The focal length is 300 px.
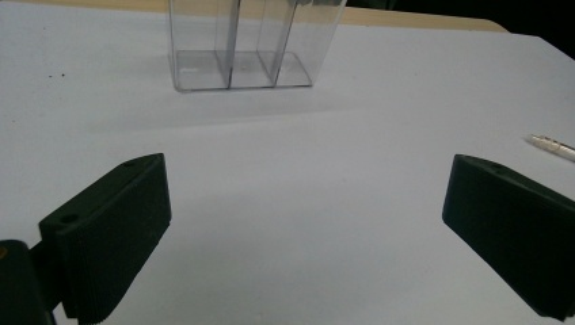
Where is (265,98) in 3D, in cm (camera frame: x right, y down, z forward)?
(-1.9, -5.6, 25.4)

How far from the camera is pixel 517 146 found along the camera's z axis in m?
0.30

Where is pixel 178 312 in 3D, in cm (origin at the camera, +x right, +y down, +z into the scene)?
(-5.3, 7.3, 14.2)

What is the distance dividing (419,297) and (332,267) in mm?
56

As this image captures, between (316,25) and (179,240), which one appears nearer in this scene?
(179,240)

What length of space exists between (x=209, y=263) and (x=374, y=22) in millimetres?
439

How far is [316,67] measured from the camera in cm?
26.1

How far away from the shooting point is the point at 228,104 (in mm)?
238

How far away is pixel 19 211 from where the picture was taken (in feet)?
0.50

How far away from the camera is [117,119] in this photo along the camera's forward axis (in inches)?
7.98

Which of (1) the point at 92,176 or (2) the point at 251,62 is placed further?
(2) the point at 251,62

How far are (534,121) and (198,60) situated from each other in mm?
386

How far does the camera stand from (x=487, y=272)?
7.83 inches

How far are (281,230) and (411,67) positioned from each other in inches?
11.02

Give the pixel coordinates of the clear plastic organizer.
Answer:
[250, 46]

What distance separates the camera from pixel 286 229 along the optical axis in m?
0.18

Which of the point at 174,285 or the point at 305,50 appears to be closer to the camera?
the point at 174,285

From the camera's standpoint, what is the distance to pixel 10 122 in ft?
0.60
